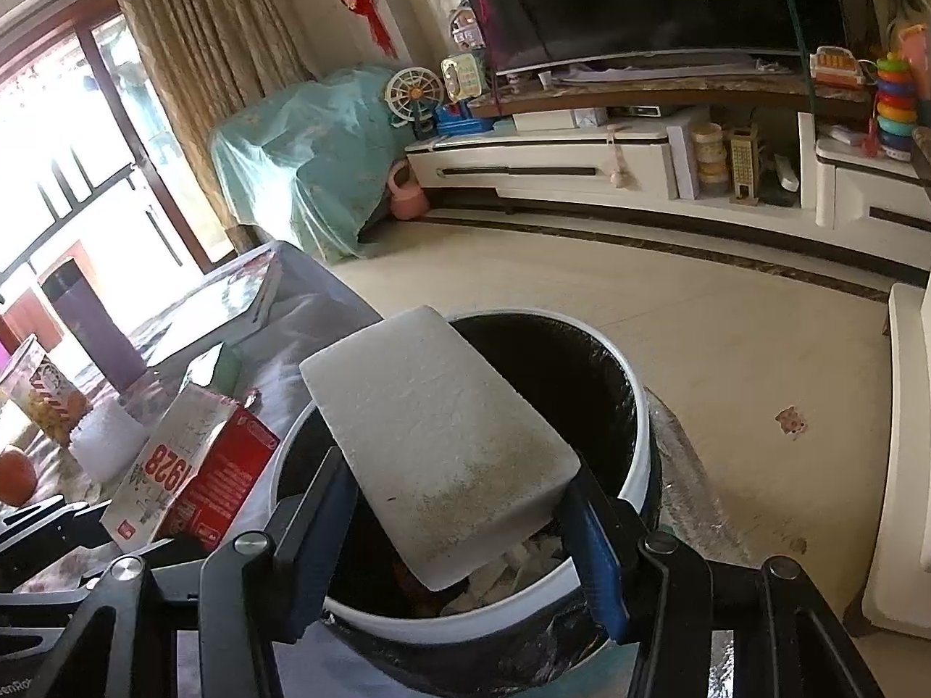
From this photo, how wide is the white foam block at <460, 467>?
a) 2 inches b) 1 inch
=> a
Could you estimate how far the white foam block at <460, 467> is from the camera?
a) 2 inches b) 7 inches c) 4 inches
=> c
